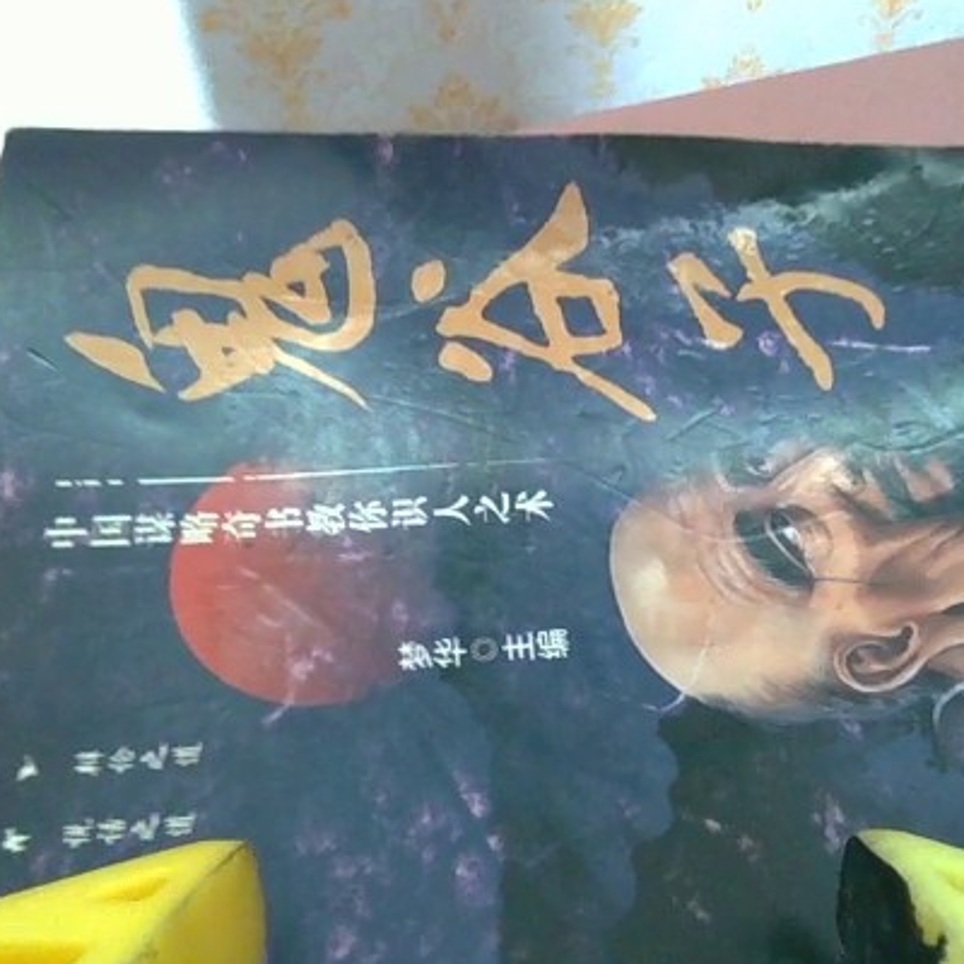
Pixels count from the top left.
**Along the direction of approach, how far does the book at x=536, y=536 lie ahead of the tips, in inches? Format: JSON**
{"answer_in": 1.7}

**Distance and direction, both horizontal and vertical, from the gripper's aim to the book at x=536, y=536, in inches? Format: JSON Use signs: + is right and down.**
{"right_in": -0.1, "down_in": -0.7}

